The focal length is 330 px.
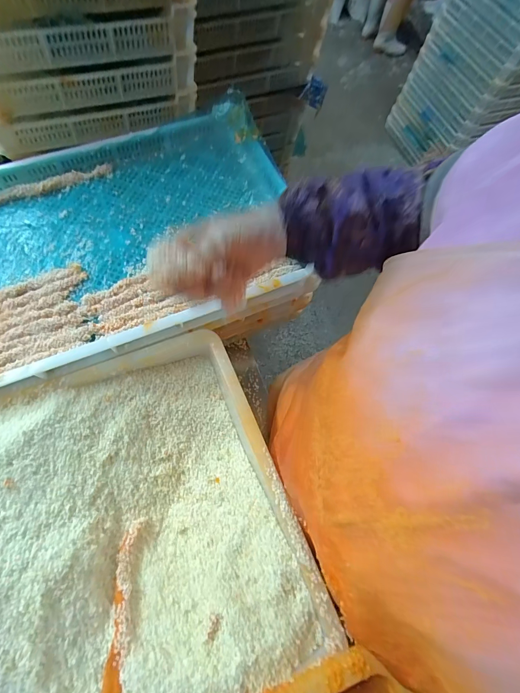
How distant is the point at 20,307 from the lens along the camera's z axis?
45.8cm

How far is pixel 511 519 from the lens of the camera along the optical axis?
0.179m

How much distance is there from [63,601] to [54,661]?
0.148ft

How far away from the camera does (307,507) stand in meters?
0.331

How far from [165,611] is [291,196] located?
0.486 m

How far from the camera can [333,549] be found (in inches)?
11.77

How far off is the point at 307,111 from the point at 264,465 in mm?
1033

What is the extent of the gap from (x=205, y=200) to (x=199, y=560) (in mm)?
569

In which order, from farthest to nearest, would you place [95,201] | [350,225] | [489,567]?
[95,201]
[350,225]
[489,567]

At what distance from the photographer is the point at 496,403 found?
7.50 inches

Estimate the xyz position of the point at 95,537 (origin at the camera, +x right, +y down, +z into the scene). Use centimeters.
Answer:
(-19.9, 22.7, 37.6)

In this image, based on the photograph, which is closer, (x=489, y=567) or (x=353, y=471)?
(x=489, y=567)

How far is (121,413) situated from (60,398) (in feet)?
0.271

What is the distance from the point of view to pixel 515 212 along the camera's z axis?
0.211m

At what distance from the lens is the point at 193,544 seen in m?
0.432

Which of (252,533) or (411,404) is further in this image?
(252,533)

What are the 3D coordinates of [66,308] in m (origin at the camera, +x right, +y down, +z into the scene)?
(-0.296, -0.057, 0.466)

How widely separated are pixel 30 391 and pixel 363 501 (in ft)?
1.423

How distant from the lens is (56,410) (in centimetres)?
41.6

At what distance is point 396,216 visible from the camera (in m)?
0.366

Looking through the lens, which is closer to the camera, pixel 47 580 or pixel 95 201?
pixel 47 580

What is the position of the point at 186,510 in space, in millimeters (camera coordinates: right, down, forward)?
(-107, 228, 456)

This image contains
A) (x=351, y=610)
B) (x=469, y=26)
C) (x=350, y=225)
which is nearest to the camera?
(x=351, y=610)
